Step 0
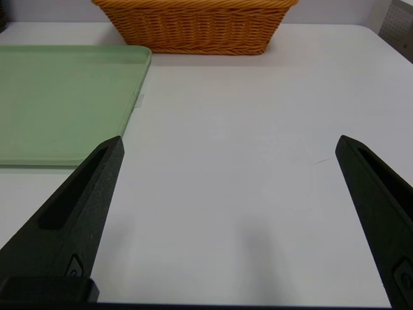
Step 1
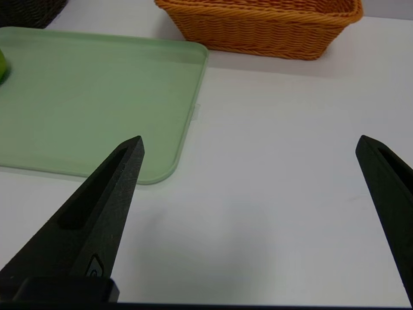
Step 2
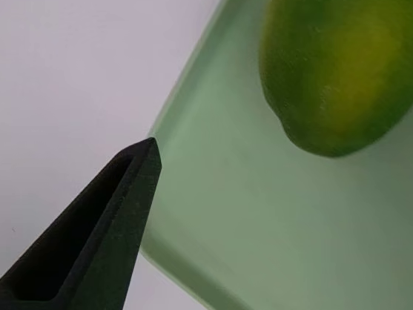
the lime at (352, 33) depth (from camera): 0.149m
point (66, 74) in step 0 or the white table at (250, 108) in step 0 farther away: point (66, 74) in step 0
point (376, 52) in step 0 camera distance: 0.466m
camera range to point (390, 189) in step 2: 0.204m
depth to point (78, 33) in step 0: 0.533m
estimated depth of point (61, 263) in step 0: 0.066m
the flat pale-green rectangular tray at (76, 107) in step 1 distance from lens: 0.393m
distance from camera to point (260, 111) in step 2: 0.229m
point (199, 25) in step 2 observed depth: 0.242m
